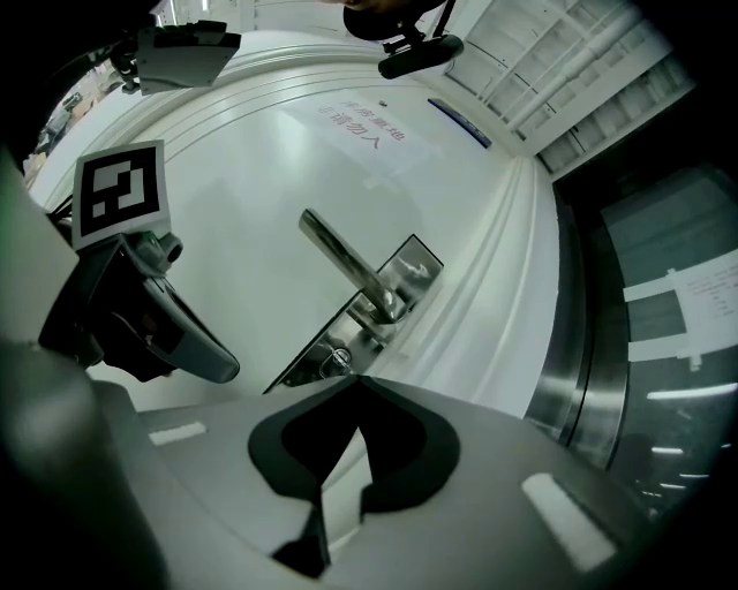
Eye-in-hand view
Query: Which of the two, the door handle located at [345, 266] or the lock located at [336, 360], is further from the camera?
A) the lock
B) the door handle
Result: A) the lock
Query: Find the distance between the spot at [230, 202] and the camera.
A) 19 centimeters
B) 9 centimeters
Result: A) 19 centimeters
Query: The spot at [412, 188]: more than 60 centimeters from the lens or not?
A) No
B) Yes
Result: A) No
